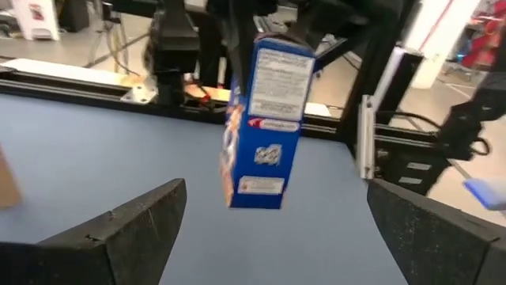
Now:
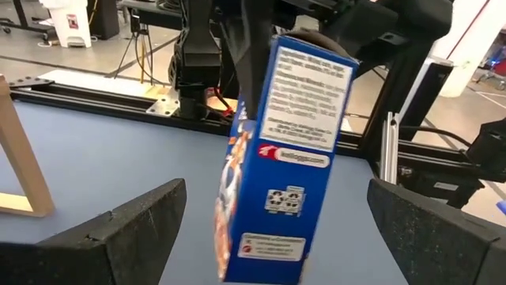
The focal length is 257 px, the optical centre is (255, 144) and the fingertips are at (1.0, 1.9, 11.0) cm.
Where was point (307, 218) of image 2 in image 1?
[284, 166]
